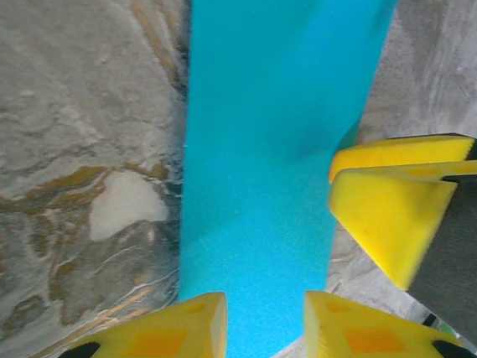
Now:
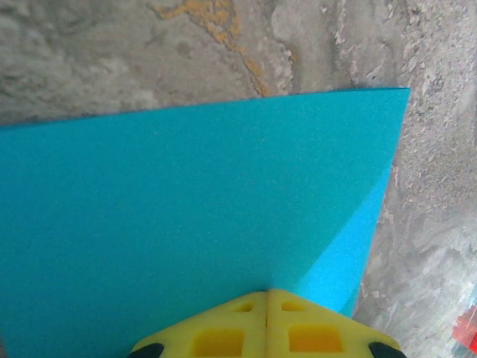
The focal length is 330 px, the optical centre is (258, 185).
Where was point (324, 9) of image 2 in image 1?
out of view
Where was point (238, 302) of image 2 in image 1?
moved
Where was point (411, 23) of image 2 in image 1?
out of view
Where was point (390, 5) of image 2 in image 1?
out of view
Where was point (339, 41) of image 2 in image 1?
out of view
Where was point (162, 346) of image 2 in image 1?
on the gripper
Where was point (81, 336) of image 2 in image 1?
out of view
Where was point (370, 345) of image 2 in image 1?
on the gripper
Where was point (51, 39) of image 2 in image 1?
out of view
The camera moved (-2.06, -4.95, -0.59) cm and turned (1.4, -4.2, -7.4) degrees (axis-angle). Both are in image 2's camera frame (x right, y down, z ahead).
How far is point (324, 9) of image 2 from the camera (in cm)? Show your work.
Same point in image 1: out of view, so can't triangulate
Estimated depth ≈ 6.7 cm
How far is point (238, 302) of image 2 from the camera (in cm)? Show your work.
Same point in image 1: it moved, so can't triangulate
Estimated depth ≈ 8.1 cm
